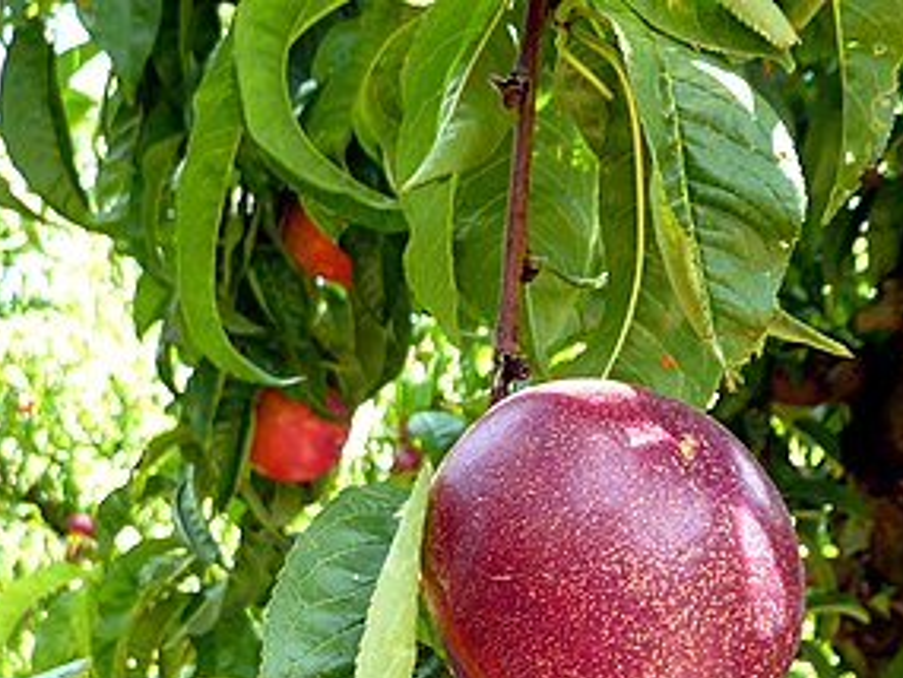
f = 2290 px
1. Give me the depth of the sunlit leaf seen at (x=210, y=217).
Roughly 51 cm.
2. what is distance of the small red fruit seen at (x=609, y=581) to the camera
Roughly 39 cm.
